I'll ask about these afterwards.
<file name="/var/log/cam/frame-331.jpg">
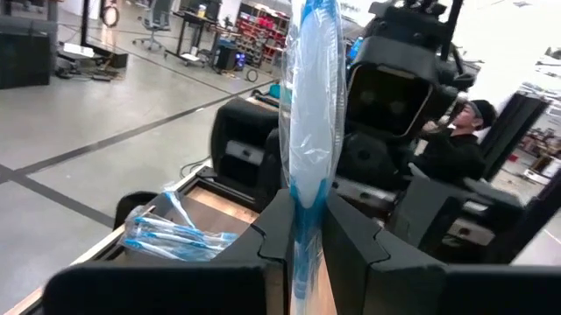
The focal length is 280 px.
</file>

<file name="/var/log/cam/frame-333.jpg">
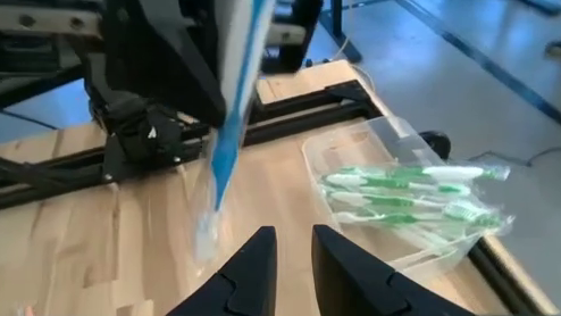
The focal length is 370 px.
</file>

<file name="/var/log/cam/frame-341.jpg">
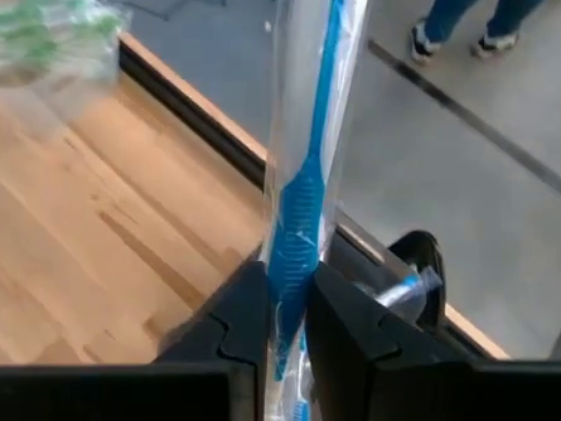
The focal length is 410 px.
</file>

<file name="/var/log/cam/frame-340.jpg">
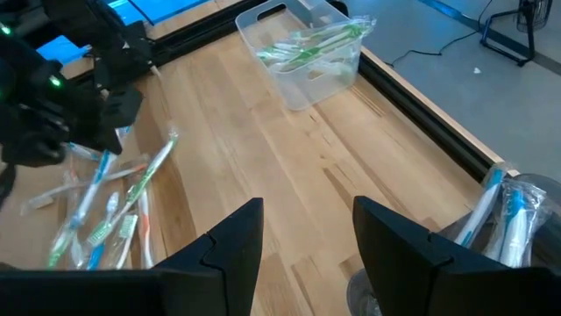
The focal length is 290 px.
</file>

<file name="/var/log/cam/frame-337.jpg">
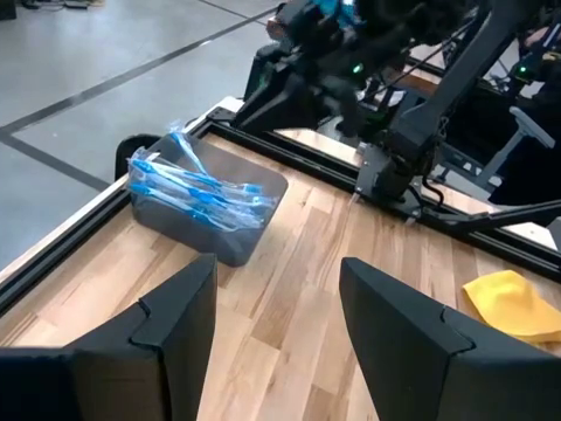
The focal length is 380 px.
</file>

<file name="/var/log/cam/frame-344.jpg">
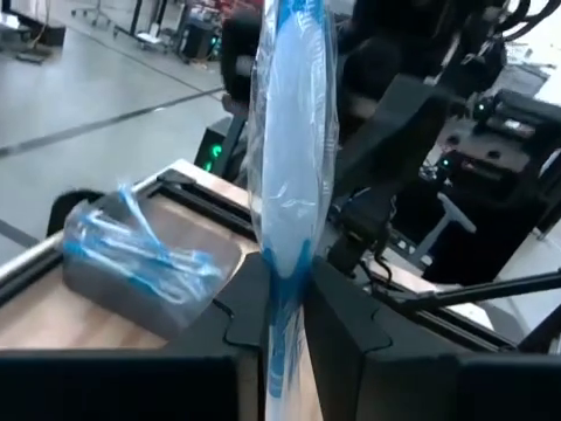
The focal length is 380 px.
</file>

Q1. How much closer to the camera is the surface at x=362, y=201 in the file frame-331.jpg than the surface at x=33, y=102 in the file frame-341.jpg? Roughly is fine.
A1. 25 cm

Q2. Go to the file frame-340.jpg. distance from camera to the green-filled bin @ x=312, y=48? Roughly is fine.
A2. 42 cm

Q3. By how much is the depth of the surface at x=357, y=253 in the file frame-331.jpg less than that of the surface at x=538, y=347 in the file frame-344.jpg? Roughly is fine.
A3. 62 cm

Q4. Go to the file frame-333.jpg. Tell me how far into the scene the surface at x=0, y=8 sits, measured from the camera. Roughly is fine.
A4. 15 cm

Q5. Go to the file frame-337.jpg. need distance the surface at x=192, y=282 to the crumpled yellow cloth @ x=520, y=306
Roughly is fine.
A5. 64 cm

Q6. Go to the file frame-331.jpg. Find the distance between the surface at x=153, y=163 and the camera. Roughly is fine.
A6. 238 cm

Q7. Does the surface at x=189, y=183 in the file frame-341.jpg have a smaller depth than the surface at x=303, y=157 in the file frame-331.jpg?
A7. no

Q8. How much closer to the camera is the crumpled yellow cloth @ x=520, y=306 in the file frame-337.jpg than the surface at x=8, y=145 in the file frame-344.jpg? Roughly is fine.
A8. 158 cm

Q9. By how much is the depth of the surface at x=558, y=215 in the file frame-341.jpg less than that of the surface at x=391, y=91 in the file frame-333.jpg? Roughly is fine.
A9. 48 cm

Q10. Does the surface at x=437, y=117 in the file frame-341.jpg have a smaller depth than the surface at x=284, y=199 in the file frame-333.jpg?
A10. no

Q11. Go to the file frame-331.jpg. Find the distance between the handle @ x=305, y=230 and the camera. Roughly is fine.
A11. 10 cm

